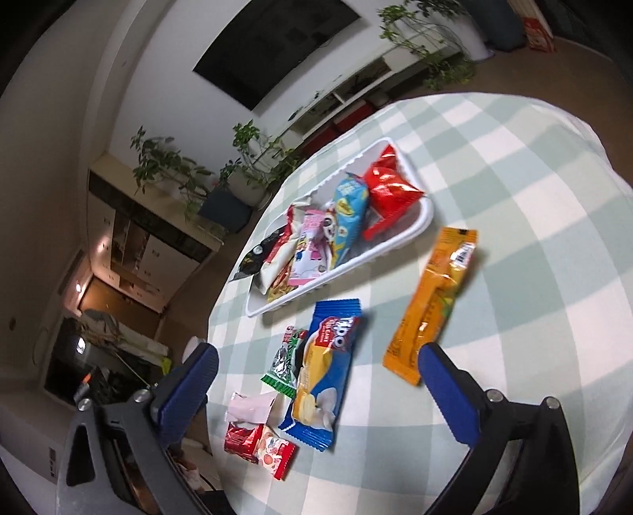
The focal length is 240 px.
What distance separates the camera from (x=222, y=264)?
2.690 m

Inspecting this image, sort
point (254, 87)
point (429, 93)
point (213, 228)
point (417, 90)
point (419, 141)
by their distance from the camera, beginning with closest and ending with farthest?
point (419, 141) → point (429, 93) → point (417, 90) → point (254, 87) → point (213, 228)

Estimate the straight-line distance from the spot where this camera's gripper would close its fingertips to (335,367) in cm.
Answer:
7.8

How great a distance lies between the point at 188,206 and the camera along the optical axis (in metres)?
2.674

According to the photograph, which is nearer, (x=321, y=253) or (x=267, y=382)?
(x=267, y=382)

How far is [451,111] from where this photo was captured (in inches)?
10.18

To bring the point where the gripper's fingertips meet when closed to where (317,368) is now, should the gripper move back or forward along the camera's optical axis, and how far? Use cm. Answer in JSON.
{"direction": "forward", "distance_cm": 6.3}

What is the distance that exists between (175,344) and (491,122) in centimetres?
358.2

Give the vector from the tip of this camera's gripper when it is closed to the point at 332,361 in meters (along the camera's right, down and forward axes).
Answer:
(0.011, 0.036, 0.065)

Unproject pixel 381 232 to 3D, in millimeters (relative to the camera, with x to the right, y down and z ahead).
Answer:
(69, -45, 249)

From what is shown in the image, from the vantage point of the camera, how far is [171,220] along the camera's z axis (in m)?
2.783

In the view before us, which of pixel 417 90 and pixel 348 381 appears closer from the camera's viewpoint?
pixel 348 381

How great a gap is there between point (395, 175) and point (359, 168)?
139 millimetres

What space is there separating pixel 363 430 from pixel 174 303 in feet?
15.982

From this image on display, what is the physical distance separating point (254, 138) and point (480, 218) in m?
2.295

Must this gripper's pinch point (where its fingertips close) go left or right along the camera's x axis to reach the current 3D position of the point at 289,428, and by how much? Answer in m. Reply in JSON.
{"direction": "left", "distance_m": 0.027}

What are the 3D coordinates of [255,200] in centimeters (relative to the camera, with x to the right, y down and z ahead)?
(-65.6, -79.2, 243.4)

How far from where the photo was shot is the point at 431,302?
0.158m

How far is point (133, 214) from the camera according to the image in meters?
2.702

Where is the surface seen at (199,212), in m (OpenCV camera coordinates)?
(-1.370, -0.727, 2.529)

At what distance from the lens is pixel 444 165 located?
230 millimetres

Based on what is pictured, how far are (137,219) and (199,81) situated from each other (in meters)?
2.192

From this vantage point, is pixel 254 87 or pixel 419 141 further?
pixel 254 87

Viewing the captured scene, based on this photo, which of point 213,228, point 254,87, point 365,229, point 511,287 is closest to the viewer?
point 511,287

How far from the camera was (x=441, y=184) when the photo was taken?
0.223 m

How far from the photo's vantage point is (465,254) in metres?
0.152

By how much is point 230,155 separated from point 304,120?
0.938 meters
